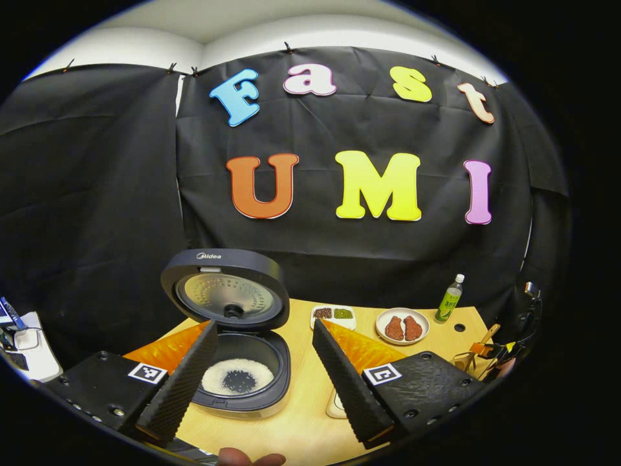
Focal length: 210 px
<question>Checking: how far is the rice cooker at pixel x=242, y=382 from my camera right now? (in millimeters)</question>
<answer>In camera coordinates, the rice cooker at pixel x=242, y=382 has a depth of 299 mm.</answer>
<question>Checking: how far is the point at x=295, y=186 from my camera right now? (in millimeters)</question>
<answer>Looking through the camera, the point at x=295, y=186 is about 768 mm away.</answer>
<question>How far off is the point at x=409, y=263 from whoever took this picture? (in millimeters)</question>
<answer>Looking through the camera, the point at x=409, y=263 is about 775 mm away.</answer>
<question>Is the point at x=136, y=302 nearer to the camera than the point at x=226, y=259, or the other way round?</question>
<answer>From the camera's viewpoint, the closer of the point at x=226, y=259 and the point at x=136, y=302 is the point at x=226, y=259.</answer>
